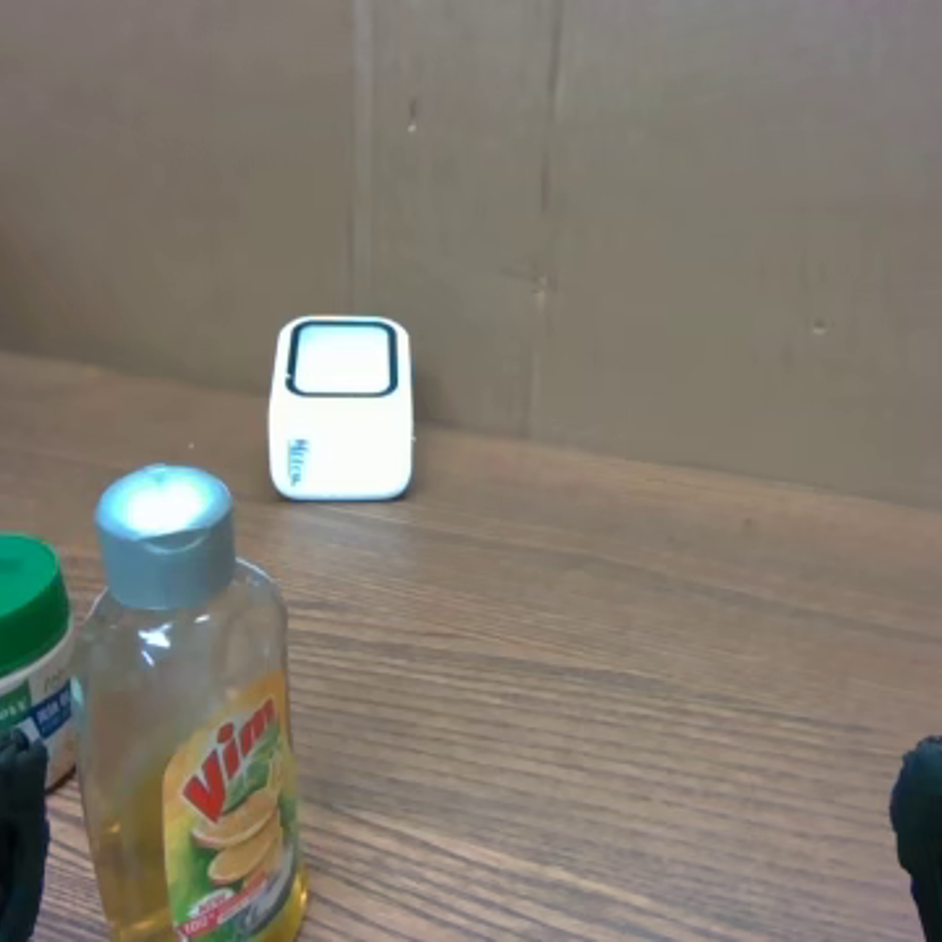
### To approach the bottle near [181, 707] from its side facing toward the gripper, should you come in from the left or right, in the camera's view?
right

### Turned upside down, would this picture show the bottle near [181, 707] on the gripper's right?
yes

